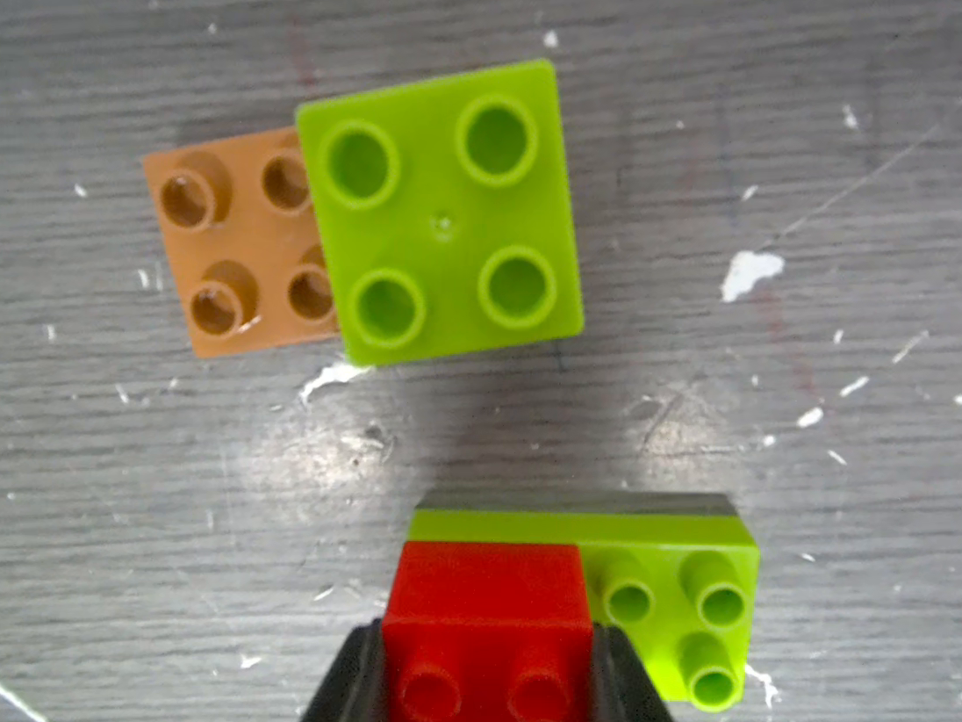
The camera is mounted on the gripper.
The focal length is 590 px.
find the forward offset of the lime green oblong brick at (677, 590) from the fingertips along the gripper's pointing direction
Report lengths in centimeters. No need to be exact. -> Looks like 1 cm.
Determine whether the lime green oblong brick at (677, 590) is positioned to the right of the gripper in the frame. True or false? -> true
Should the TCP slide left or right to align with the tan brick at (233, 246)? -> Confirmed: left.
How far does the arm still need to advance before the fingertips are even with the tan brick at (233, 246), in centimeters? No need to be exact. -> The tan brick at (233, 246): 2 cm.
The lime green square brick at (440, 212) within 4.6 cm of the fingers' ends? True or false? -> false
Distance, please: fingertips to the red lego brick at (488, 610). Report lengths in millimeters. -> About 13 mm from the red lego brick at (488, 610).
